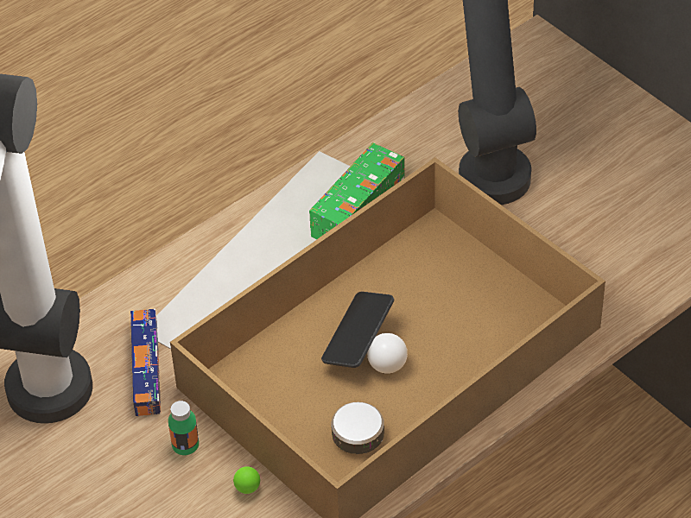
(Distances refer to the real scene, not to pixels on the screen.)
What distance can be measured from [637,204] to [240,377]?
31.21 inches

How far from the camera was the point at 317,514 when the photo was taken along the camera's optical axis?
313.1 centimetres

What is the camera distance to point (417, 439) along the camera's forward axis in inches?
122.67

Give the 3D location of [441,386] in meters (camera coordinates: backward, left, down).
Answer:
(-3.291, -0.159, 0.210)

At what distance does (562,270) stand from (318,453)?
522mm

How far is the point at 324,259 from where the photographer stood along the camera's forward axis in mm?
3394

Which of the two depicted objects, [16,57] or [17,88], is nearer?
[17,88]

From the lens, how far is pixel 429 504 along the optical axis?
13.574ft

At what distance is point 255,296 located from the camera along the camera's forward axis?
3.307 metres

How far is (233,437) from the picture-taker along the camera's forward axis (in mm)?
3232

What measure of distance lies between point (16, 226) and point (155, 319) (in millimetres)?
473

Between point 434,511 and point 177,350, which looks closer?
point 177,350

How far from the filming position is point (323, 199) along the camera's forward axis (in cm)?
348.5

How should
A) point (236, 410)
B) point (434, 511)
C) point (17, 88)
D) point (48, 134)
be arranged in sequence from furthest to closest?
point (48, 134) → point (434, 511) → point (236, 410) → point (17, 88)

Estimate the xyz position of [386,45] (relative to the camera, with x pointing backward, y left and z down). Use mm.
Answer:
(-5081, -105, -545)

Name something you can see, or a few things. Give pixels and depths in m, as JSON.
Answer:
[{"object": "bottle", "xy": [183, 429], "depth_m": 3.166}, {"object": "box", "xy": [145, 363], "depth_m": 3.295}]

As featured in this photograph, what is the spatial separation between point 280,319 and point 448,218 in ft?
1.221

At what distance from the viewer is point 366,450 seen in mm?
3194
